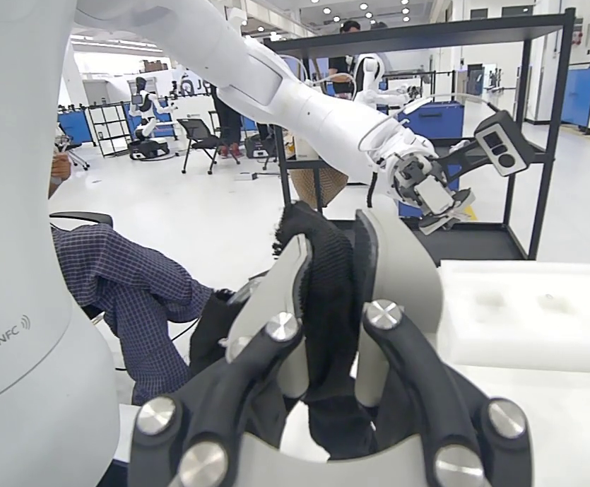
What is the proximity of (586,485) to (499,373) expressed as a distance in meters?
0.143

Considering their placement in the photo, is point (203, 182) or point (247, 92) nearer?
point (247, 92)

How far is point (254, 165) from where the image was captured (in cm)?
422.5

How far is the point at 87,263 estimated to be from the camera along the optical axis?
0.905m

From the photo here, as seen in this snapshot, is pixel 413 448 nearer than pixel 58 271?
Yes

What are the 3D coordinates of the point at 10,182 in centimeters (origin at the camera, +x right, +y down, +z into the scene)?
(-20.2, -4.3, 25.5)

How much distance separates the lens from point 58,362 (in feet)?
1.030

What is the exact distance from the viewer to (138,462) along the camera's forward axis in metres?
0.068

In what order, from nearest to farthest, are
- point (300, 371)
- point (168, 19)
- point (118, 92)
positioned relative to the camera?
point (300, 371) < point (168, 19) < point (118, 92)

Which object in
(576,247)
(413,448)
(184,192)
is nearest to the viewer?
(413,448)

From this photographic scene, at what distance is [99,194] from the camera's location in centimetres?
368.6

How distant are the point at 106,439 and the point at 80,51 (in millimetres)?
6271

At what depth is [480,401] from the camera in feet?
0.227

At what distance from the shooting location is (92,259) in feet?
2.964

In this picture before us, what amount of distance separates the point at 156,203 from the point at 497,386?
333.3 cm

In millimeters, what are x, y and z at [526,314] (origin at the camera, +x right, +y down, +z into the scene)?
(306, 98, 415)

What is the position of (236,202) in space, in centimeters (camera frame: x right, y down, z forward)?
(-56.6, -36.3, 316.9)

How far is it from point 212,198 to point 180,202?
282mm

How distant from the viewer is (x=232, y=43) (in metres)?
0.472

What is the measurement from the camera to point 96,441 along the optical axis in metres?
0.360

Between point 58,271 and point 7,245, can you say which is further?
point 58,271

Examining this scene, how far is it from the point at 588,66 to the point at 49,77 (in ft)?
19.728

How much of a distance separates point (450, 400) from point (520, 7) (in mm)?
6837
